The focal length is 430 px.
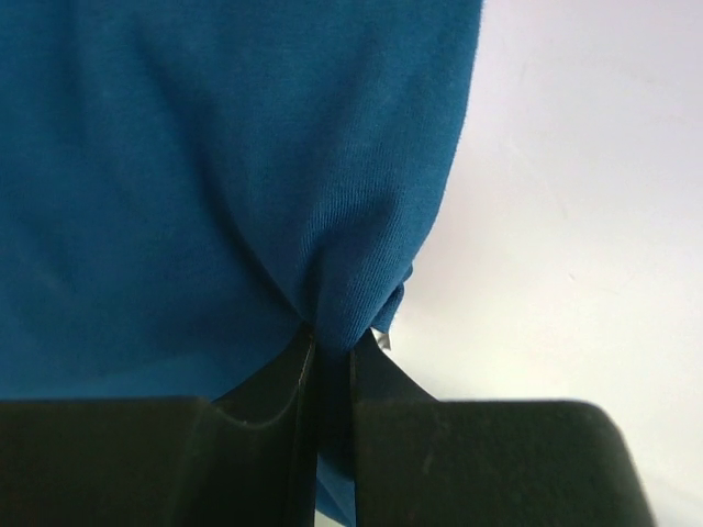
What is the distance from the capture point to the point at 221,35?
0.471 feet

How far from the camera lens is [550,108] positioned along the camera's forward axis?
0.260m

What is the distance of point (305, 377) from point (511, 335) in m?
0.348

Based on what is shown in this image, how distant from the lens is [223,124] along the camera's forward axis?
147mm

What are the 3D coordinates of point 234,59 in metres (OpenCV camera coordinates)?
(-0.040, -0.069, 0.143)

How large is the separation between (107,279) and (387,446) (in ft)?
0.572

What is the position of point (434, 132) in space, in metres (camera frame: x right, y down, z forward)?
(0.024, -0.040, 0.128)

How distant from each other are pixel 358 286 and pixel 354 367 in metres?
0.026

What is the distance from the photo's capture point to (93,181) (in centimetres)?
17.0

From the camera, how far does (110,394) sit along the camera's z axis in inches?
7.10

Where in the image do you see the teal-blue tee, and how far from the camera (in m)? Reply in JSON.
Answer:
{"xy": [221, 166], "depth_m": 0.152}

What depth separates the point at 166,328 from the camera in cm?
17.3

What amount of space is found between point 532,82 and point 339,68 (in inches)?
6.79

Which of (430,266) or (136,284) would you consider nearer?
(136,284)

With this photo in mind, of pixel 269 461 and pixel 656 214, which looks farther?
pixel 656 214

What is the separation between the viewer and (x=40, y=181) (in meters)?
0.173

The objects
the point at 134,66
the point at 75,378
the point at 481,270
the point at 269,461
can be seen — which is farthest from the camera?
the point at 481,270

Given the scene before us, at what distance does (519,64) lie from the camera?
0.831 feet
